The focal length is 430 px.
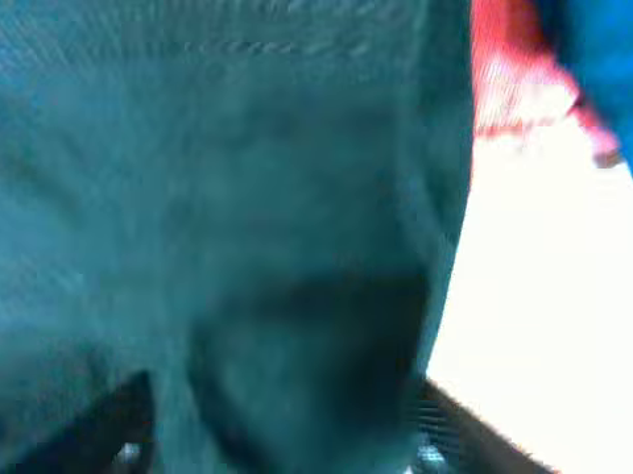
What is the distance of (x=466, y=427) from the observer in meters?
0.069

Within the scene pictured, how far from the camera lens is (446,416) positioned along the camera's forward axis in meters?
0.073

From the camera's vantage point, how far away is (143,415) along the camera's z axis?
0.081 meters

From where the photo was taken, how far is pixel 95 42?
10.7 cm

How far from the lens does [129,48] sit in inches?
4.23

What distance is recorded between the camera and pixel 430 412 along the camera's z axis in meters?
0.078

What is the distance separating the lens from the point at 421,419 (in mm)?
83

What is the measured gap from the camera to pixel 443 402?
0.077 meters

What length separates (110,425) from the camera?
0.066 metres
